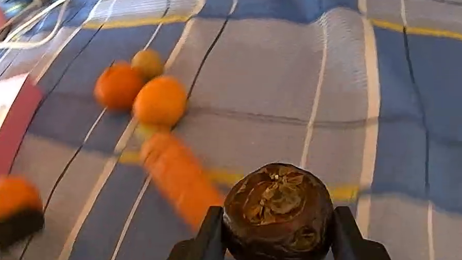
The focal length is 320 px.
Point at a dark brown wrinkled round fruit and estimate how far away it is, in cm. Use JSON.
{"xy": [277, 206], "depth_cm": 10.6}
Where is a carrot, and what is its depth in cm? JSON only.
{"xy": [178, 176], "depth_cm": 16.5}
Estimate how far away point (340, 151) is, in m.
0.186
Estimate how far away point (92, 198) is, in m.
0.188
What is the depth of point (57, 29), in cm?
34.2
